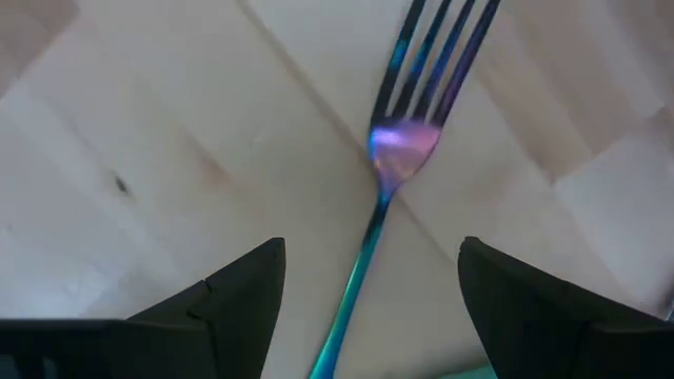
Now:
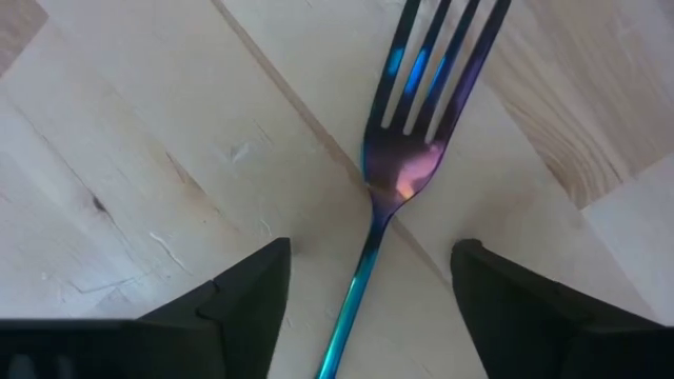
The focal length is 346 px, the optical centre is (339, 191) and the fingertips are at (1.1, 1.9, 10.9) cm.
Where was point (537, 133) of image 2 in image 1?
[516, 118]
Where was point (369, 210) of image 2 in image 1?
[373, 188]
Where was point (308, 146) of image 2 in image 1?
[320, 131]
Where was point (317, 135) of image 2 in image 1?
[329, 121]
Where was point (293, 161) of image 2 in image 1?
[307, 145]
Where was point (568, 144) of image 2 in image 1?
[542, 128]
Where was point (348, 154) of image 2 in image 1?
[355, 136]
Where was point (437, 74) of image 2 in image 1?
[436, 64]
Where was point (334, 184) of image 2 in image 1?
[343, 165]
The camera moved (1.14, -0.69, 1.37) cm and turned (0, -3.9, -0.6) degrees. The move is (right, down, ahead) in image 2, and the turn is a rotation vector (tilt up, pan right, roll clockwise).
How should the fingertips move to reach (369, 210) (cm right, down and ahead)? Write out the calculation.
In image 1: (373, 188)
Lens distortion: small
Without the rotation = (373, 188) rotated by (0, 3.9, 0.6) degrees = (397, 188)
Parallax in x = 397 - 369 = 28 px
Pixels from centre = 397 - 339 = 58 px
Depth = (focal length · move right - pixels from centre · move ahead) / parallax = (346 · 1.14 - 58 · 1.37) / 28 = (394.44 - 79.46) / 28 = 314.98 / 28 = 11.2 cm
Right of the camera = (x - centre x) · depth / focal length = (369 - 339) · 11.2 / 346 = 1.0 cm
Down from the camera = (y - centre y) · depth / focal length = (210 - 191) · 11.2 / 346 = 0.6 cm
Offset = (right, down, depth) - fingertips = (1.0, 0.6, 11.2) - (1.1, 1.9, 10.9) = (-0.1, -1.3, 0.3) cm
Is that point where the fingertips would close? maybe
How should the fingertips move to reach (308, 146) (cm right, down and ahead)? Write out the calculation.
In image 1: (320, 131)
Lens distortion: small
Without the rotation = (320, 131) rotated by (0, 3.9, 0.6) degrees = (344, 131)
Parallax in x = 344 - 308 = 36 px
Pixels from centre = 344 - 339 = 5 px
Depth = (focal length · move right - pixels from centre · move ahead) / parallax = (346 · 1.14 - 5 · 1.37) / 36 = (394.44 - 6.85) / 36 = 387.59 / 36 = 10.8 cm
Right of the camera = (x - centre x) · depth / focal length = (308 - 339) · 10.8 / 346 = -1.0 cm
Down from the camera = (y - centre y) · depth / focal length = (146 - 191) · 10.8 / 346 = -1.4 cm
Offset = (right, down, depth) - fingertips = (-1.0, -1.4, 10.8) - (1.1, 1.9, 10.9) = (-2.1, -3.3, -0.1) cm
Is that point where the fingertips would close? no
